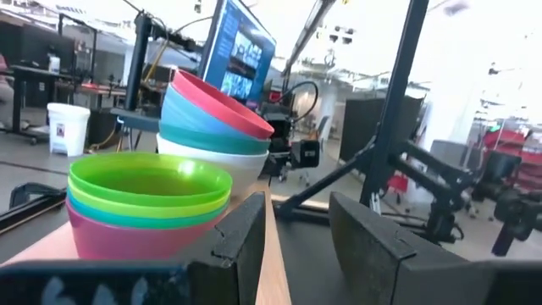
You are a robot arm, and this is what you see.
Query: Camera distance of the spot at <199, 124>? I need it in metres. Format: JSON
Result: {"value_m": 0.29}
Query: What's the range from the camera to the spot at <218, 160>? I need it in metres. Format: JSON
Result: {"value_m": 0.30}
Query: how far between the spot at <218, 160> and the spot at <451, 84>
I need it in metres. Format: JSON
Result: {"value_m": 4.71}
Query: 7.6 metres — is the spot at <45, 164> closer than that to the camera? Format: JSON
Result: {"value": true}
